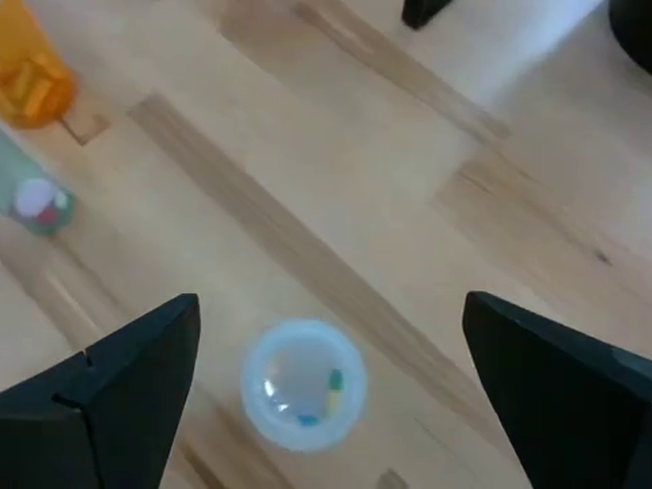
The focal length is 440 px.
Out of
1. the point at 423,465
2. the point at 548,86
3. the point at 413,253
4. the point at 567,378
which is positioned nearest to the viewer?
the point at 567,378

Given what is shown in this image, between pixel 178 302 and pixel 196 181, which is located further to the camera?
pixel 196 181

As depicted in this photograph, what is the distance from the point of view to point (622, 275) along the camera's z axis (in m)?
0.189

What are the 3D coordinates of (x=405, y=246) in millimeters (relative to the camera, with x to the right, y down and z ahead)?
(33, 1, 189)

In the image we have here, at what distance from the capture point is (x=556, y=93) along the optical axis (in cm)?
21.6

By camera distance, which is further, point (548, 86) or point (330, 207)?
point (548, 86)

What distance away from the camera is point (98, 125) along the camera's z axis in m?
0.201

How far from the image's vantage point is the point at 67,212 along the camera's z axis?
0.183 meters

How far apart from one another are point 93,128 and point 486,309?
0.190m

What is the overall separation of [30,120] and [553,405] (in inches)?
8.92

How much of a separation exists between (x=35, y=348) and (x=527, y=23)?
27.6cm

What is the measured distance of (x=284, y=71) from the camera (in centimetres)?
21.5

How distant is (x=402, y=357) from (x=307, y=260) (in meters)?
0.055

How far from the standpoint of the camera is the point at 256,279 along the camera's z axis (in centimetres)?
18.2

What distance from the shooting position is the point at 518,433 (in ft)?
0.297

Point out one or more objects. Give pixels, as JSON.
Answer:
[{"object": "clear white-capped vial", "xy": [303, 385]}]

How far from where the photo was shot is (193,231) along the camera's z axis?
187 millimetres

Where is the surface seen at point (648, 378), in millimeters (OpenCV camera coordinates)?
(48, 20, 69)
